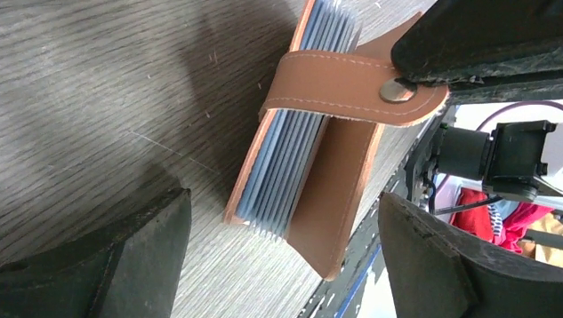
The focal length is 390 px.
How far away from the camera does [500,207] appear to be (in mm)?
866

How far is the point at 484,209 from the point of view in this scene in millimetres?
835

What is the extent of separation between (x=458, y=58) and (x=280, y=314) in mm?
207

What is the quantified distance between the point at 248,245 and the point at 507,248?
0.968 meters

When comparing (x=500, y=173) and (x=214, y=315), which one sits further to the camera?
(x=500, y=173)

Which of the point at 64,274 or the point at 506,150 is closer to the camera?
the point at 64,274

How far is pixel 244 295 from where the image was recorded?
0.210 meters

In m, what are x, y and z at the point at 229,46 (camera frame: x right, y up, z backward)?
(-0.022, 0.047, -0.159)

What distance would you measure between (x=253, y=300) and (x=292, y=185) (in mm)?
98

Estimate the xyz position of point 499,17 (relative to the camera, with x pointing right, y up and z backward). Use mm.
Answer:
(52, 34, -89)

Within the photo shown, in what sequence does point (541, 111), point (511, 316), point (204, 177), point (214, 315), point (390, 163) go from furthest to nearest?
point (541, 111), point (390, 163), point (214, 315), point (204, 177), point (511, 316)

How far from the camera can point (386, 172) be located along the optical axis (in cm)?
37.7

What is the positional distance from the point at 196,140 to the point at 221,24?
1.88 inches

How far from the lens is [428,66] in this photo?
0.315 feet

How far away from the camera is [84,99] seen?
0.373ft

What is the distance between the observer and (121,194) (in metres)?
0.131

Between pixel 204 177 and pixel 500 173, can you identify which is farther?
pixel 500 173

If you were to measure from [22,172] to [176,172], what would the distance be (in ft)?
0.179

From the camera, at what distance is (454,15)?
0.317ft

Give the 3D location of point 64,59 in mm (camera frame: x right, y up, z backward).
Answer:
(-60, 28, -107)

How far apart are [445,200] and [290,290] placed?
1.724 ft

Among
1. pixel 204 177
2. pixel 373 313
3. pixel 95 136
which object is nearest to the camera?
pixel 95 136

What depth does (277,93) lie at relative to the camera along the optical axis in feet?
0.412
